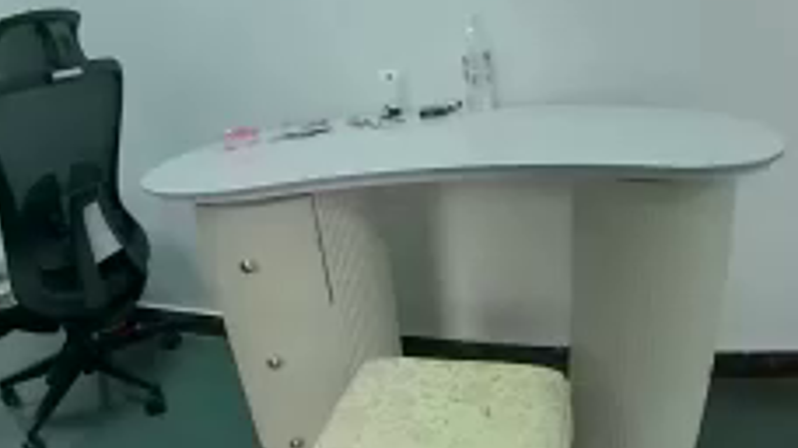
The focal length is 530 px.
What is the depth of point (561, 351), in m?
1.335
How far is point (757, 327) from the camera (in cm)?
113.2
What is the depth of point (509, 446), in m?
0.646
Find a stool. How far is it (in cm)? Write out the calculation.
Position in the image: (460, 418)
Edge pixels: (336, 404), (569, 434)
Span in the image = √((569 − 336)² + (434 − 404)²) = 235 px
Actual span ≈ 33.7 cm
Depth = focal length × actual span / span in the image = 530 × 33.7 / 235 = 76.0 cm
